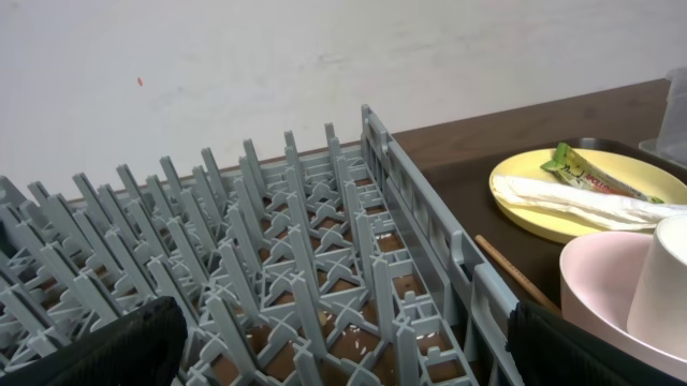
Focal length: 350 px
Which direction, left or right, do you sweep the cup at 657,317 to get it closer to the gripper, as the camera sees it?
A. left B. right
A

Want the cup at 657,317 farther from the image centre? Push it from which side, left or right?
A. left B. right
A

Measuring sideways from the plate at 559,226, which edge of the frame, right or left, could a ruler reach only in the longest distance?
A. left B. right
A

